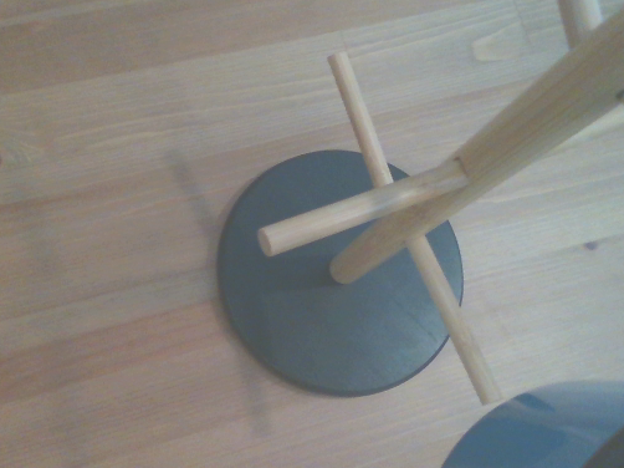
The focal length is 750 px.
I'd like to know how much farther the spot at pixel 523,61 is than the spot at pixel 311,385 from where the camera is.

roughly 9.2 centimetres

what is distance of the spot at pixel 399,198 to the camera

roughly 25.2 centimetres

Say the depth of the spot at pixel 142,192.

roughly 47.1 centimetres

